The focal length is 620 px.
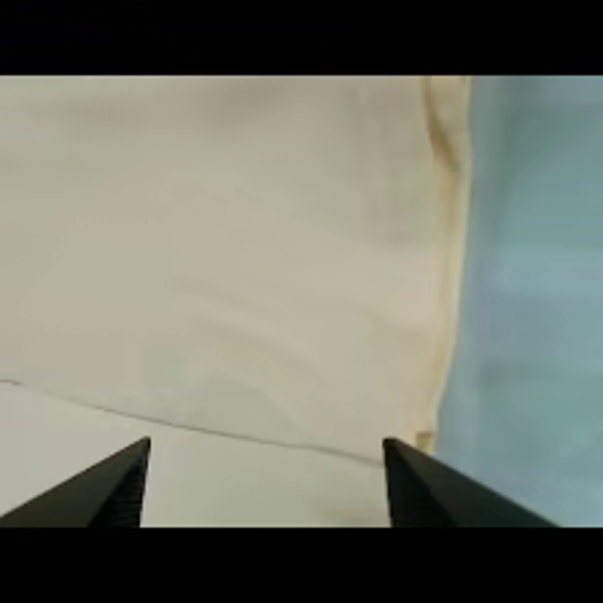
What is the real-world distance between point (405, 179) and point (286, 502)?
6.56 inches

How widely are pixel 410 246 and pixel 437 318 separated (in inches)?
1.12

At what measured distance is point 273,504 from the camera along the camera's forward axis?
30.6 cm

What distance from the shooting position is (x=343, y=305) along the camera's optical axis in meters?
0.240

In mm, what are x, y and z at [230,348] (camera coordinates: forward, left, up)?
(278, 14, -6)

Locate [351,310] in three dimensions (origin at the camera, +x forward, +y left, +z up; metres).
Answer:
(0.239, -0.035, 0.009)

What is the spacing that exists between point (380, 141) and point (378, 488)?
5.72 inches

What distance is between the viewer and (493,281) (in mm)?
207

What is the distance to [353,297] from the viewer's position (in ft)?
0.774

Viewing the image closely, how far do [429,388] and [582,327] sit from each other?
0.058m

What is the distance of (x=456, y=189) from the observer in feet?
0.661

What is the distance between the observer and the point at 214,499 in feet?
1.071

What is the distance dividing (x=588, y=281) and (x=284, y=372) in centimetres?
12.3

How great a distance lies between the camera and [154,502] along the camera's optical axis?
35.1 centimetres

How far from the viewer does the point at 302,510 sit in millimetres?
297

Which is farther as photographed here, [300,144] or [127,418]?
[127,418]

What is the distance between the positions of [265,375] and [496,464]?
10.1 cm

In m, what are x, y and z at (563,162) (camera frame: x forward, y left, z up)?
(0.184, -0.090, 0.051)

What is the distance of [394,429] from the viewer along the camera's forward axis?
0.823ft

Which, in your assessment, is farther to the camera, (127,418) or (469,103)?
(127,418)
